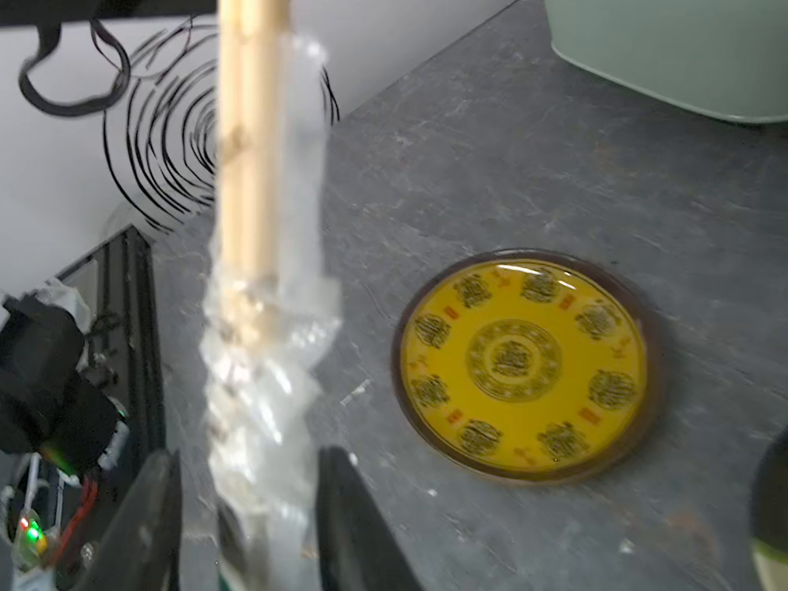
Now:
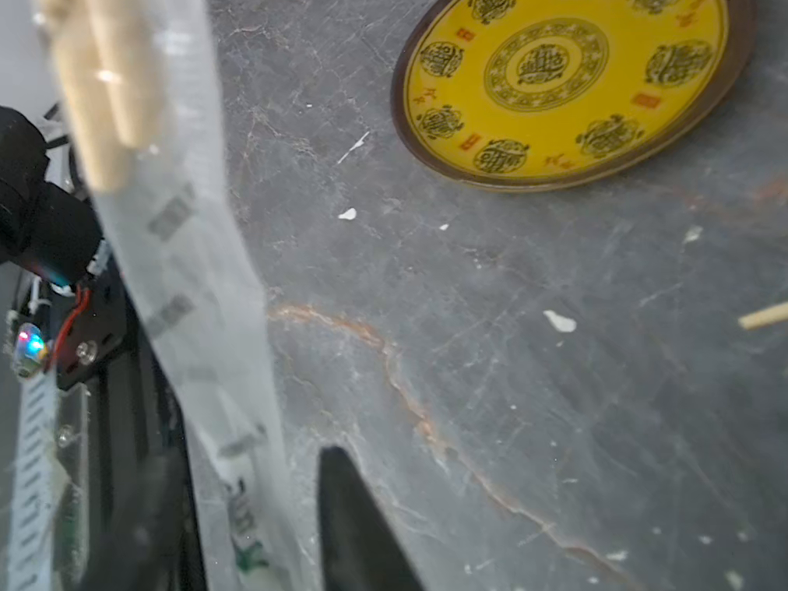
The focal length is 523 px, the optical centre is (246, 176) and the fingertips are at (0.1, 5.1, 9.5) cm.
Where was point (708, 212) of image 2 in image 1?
[637, 529]
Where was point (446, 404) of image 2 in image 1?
out of view
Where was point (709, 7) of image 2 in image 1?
[633, 349]
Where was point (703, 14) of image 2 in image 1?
[629, 353]
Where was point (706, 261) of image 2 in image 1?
[635, 574]
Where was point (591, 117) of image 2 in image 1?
[549, 419]
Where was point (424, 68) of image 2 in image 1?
[418, 336]
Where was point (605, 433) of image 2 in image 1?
out of view
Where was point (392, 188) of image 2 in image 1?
[388, 442]
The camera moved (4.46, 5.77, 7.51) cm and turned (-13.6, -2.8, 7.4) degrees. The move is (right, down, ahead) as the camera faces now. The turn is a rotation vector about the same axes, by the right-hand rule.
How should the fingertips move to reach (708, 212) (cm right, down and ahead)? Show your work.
Same point in image 1: (637, 529)
Lens distortion: small, but non-square pixels can throw off triangulation
Depth ≈ 19.2 cm
Right of the camera = (x - centre x) · depth / focal length = (708 - 246) · 19.2 / 523 = 17.0 cm
Down from the camera = (y - centre y) · depth / focal length = (212 - 176) · 19.2 / 523 = 1.3 cm
Offset = (right, down, depth) - fingertips = (17.0, 1.3, 19.2) - (0.1, 5.1, 9.5) = (16.9, -3.8, 9.7) cm
If I closed now, would that point be between the fingertips? no
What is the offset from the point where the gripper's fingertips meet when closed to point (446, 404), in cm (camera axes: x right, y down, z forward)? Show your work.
Same point in image 1: out of view, so can't triangulate
Depth ≈ 21.4 cm
Right of the camera ≈ 8.2 cm
Down from the camera ≈ 8.7 cm
Offset = (right, down, depth) - fingertips = (8.2, 8.7, 21.4) - (0.1, 5.1, 9.5) = (8.1, 3.6, 11.9) cm
If I closed now, would that point be between the fingertips? no
